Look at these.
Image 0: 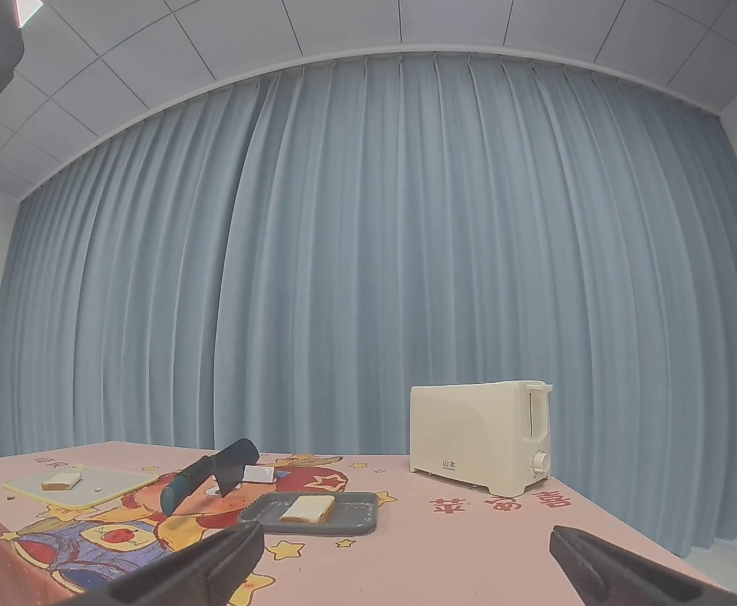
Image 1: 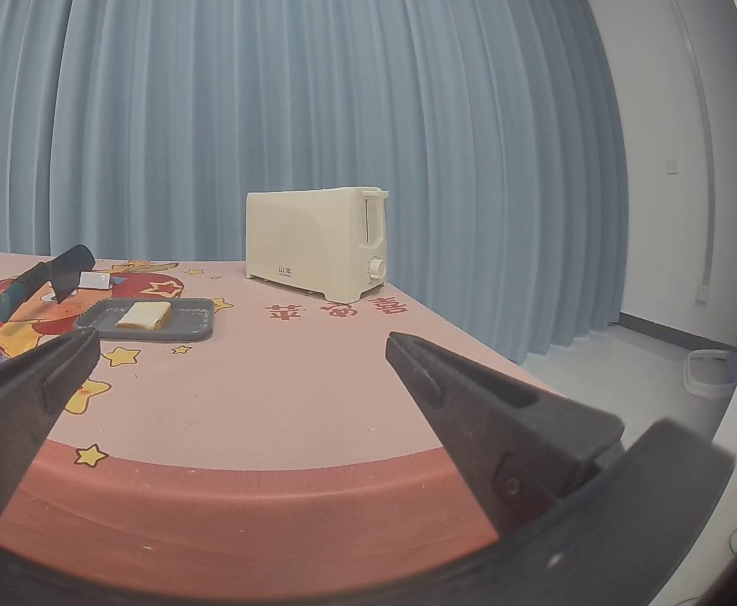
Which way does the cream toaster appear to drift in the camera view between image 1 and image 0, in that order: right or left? Right.
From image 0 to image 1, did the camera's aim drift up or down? Down.
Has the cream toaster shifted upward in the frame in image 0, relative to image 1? No.
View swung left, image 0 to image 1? No.
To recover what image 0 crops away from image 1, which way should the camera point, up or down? Down.
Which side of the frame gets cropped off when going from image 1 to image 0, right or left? Right.
